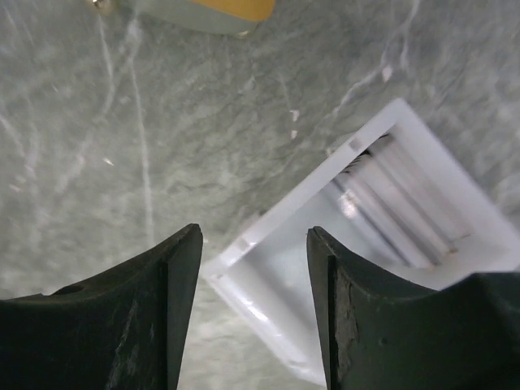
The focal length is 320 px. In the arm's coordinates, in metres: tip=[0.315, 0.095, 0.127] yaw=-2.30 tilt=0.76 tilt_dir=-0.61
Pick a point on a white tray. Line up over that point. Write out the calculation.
White tray: at (258, 275)
Spot straight below the gripper: (268, 212)
Error right in the image ≈ -0.017 m
Error up in the image ≈ -0.071 m
Image right, in the arm's axes = (cos(yaw), sin(yaw)) = (cos(-2.30), sin(-2.30)) = (-0.666, -0.746)
Image up, in the arm's axes = (-sin(yaw), cos(yaw)) = (0.746, -0.666)
Move = error right × image right + error up × image up = -0.017 × (-0.666, -0.746) + (-0.071) × (0.746, -0.666) = (-0.042, 0.060) m
Goal = tip + move = (0.315, 0.095) + (-0.042, 0.060) = (0.273, 0.155) m
Distance to move = √((-0.042)² + 0.060²) = 0.073 m
Lined up before moving (within 0.02 m)? 0.073 ≥ 0.02, so no
